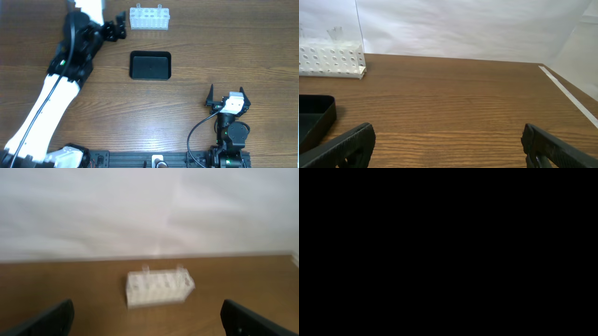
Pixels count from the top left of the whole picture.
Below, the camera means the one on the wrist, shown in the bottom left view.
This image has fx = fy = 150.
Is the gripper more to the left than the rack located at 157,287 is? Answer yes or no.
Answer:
yes
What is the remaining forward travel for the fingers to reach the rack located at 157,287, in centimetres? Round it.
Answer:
24
